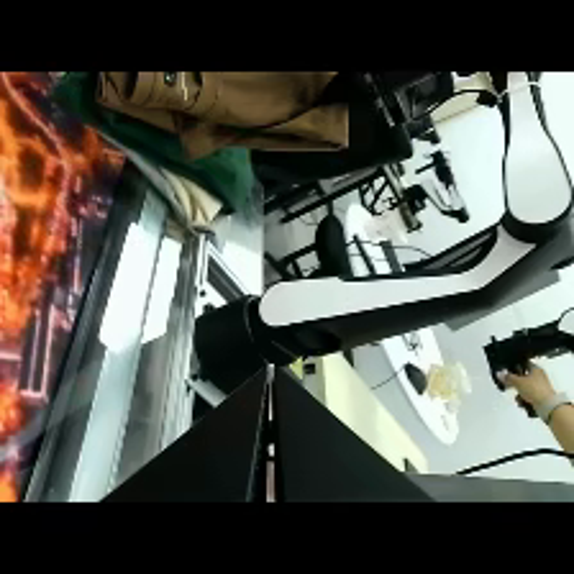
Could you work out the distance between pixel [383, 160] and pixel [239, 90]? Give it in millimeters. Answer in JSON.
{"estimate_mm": 1002}

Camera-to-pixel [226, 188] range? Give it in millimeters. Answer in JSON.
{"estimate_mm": 838}

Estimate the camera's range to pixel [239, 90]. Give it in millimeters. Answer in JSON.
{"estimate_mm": 666}

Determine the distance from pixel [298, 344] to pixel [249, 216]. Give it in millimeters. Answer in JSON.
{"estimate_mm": 443}

